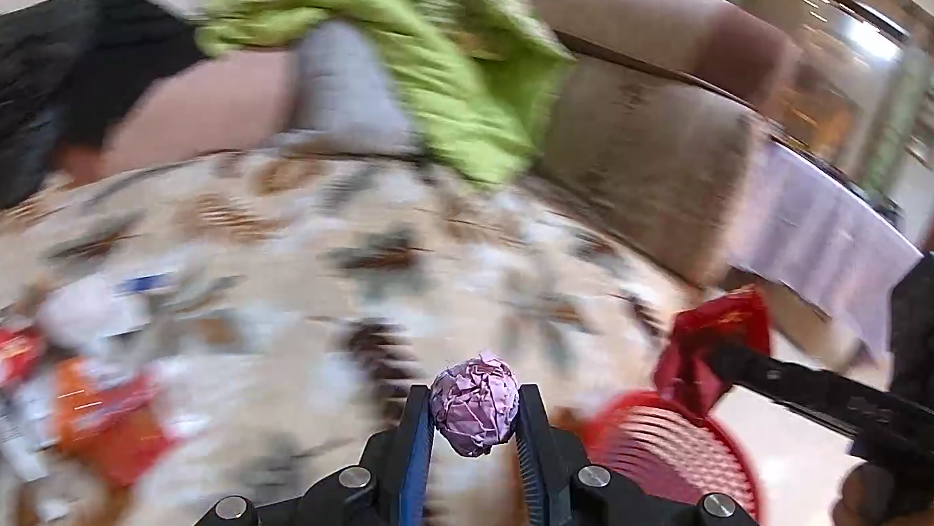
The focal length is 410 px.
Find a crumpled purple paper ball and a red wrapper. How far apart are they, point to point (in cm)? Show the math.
Crumpled purple paper ball: at (476, 413), depth ≈ 10.9 cm
Red wrapper: at (713, 341), depth ≈ 19.3 cm
Difference across the image ≈ 12.7 cm
Depth difference = 19.3 - 10.9 = 8.4 cm
Distance = √(difference across the image² + depth difference²) = √(12.7² + 8.4²) = 15.2 cm
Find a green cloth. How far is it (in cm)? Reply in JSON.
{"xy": [410, 31], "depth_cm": 66.5}
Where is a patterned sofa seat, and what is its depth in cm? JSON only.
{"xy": [343, 260], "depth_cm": 43.7}
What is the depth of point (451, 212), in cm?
60.3
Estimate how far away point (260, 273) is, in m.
0.384
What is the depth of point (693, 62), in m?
0.608
